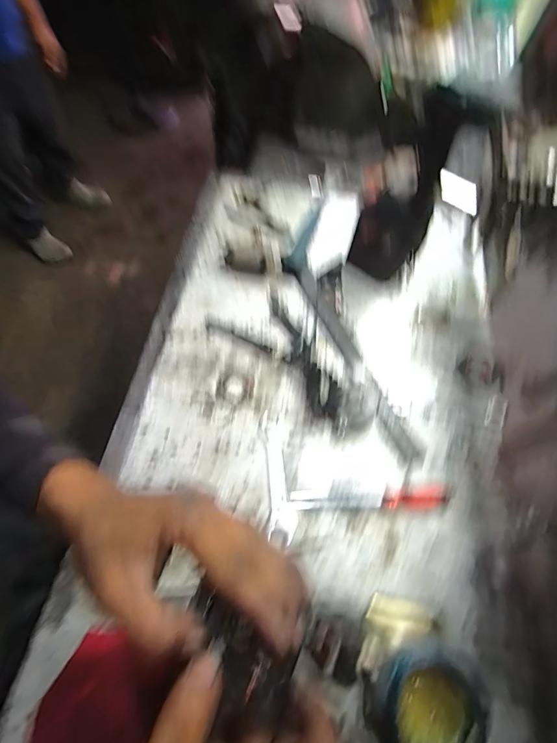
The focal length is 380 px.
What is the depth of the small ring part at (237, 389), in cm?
59.0
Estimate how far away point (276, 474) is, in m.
0.524
